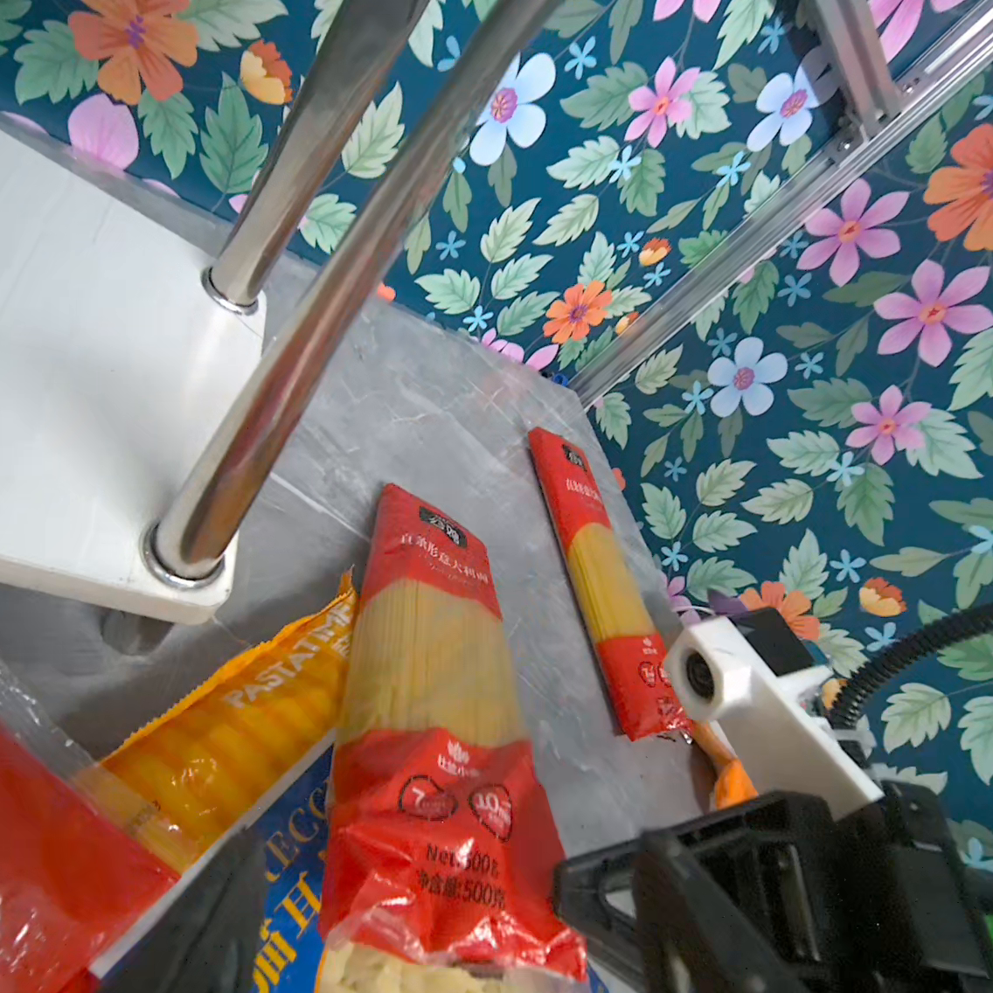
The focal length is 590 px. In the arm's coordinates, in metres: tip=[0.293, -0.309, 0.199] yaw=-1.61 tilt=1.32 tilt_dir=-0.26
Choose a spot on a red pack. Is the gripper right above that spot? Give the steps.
Red pack: at (614, 614)
Spot straight below the gripper: (166, 985)
Gap right in the picture ≈ 0.304 m
Gap up in the picture ≈ 0.277 m
Picture right, in the arm's axes = (cos(yaw), sin(yaw)) = (cos(-1.61), sin(-1.61)) = (-0.039, -0.999)
Picture up, in the arm's axes = (-sin(yaw), cos(yaw)) = (0.999, -0.039)
Move = gap right × picture right + gap up × picture up = 0.304 × (-0.039, -0.999) + 0.277 × (0.999, -0.039) = (0.265, -0.314) m
Goal = tip + move = (0.293, -0.309) + (0.265, -0.314) = (0.558, -0.623) m
Length of the move = √(0.265² + (-0.314)²) = 0.411 m
Lined up (within 0.02 m)? 0.411 ≥ 0.02, so no
